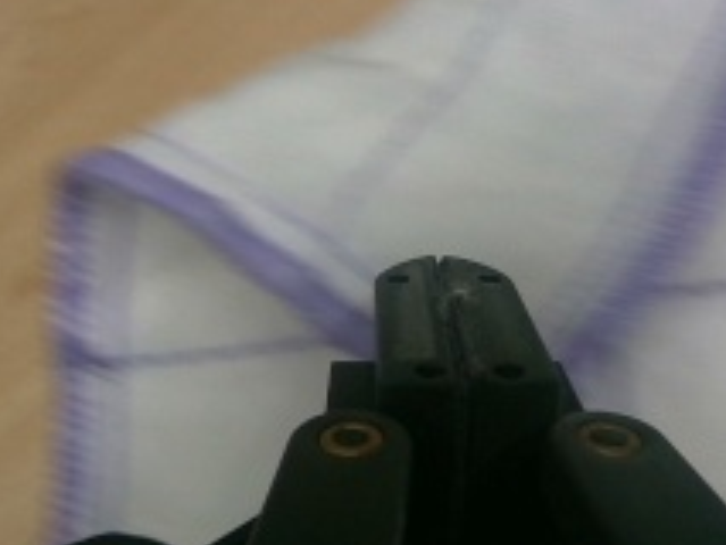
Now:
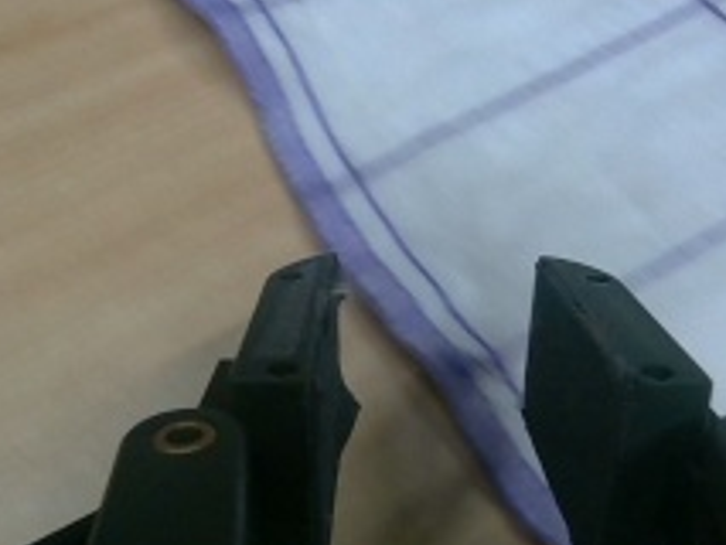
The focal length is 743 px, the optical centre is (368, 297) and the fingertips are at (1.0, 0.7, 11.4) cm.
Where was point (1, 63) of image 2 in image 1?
[32, 300]
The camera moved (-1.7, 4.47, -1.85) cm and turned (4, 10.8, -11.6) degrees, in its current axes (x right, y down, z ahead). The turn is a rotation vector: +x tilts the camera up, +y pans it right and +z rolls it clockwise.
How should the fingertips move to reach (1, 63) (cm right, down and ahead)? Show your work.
Match in image 1: (32, 300)
Lens distortion: small
With the camera's turn undone = (32, 300) rotated by (-4, -10.8, 11.6) degrees = (-152, 264)
Disparity in y = 264 - 63 = 201 px
Pixels from centre = 264 - 297 = -33 px
Depth = (focal length * move down - pixels from centre * move ahead) / disparity = (743 * 4.47 - (-33) * (-1.85)) / 201 = (3321.21 - 61.05) / 201 = 3260.16 / 201 = 16.2 cm
Right of the camera = (x - centre x) * depth / focal length = (1 - 368) * 16.2 / 743 = -8.0 cm
Down from the camera = (y - centre y) * depth / focal length = (63 - 297) * 16.2 / 743 = -5.1 cm
Offset = (right, down, depth) - fingertips = (-8.0, -5.1, 16.2) - (1.0, 0.7, 11.4) = (-9.0, -5.8, 4.8) cm
If I closed now, would that point be between the fingertips? no
